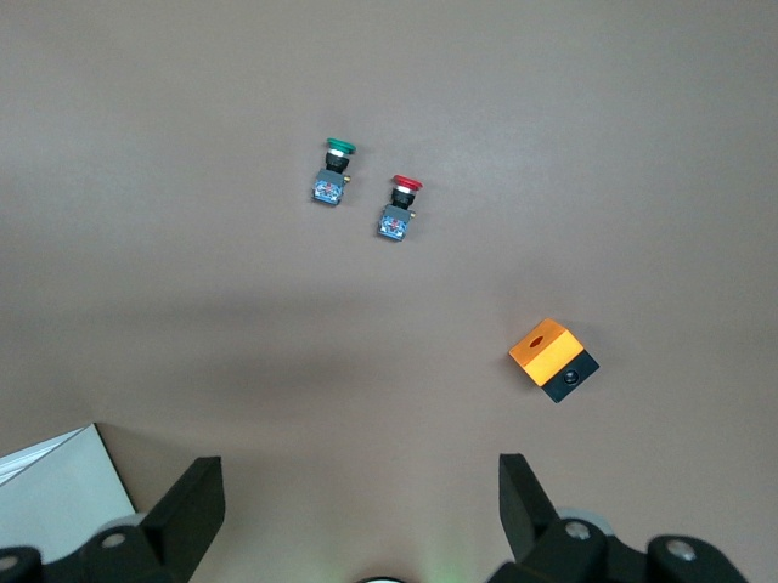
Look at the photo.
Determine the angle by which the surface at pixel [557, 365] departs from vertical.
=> 89°
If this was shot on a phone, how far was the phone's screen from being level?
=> 9°
